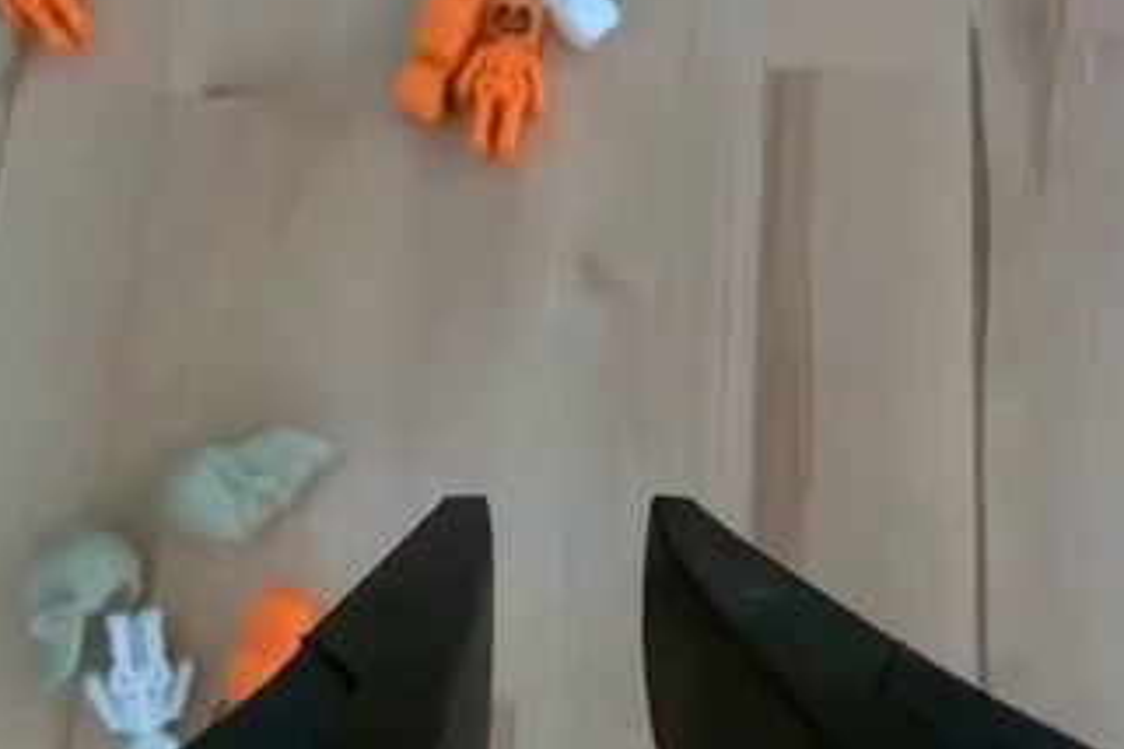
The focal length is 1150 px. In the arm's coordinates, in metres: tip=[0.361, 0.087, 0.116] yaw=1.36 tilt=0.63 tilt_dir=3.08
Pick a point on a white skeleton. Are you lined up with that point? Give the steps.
White skeleton: pixel (131, 691)
Where the gripper would land if lowered vertically: (602, 619)
Offset right in the image ≈ -0.088 m
Offset up in the image ≈ -0.014 m
Image right, in the arm's axes = (cos(yaw), sin(yaw)) = (cos(1.36), sin(1.36)) = (0.209, 0.978)
Image up, in the arm's axes = (-sin(yaw), cos(yaw)) = (-0.978, 0.209)
Move = offset right × image right + offset up × image up = -0.088 × (0.209, 0.978) + (-0.014) × (-0.978, 0.209) = (-0.005, -0.089) m
Target = tip + move = (0.361, 0.087) + (-0.005, -0.089) = (0.356, -0.002) m
Distance to move = √((-0.005)² + (-0.089)²) = 0.089 m
Lined up (within 0.02 m)? 0.089 ≥ 0.02, so no
